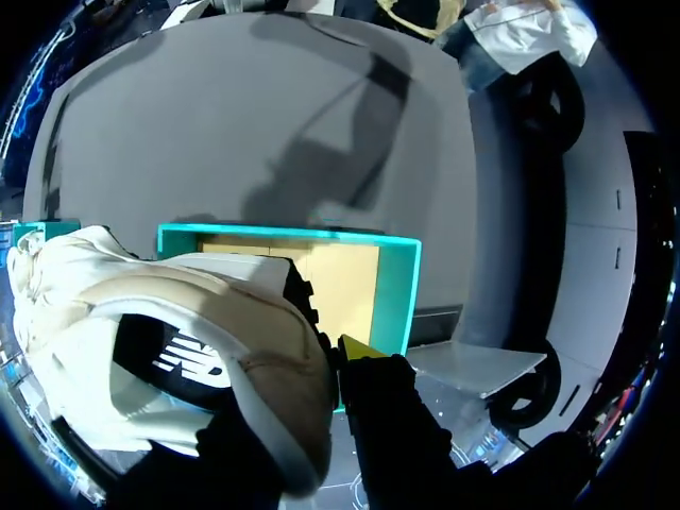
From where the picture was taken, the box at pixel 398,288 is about 0.36 metres away.
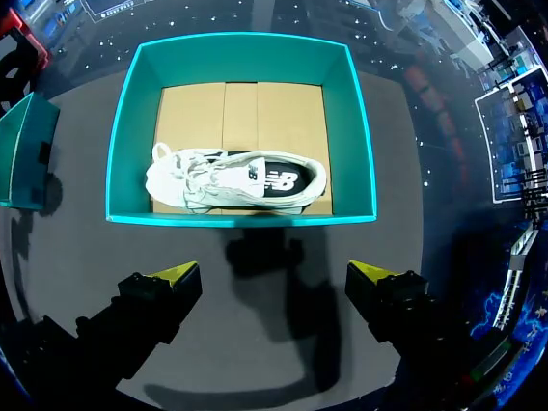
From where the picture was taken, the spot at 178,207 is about 0.35 metres away.
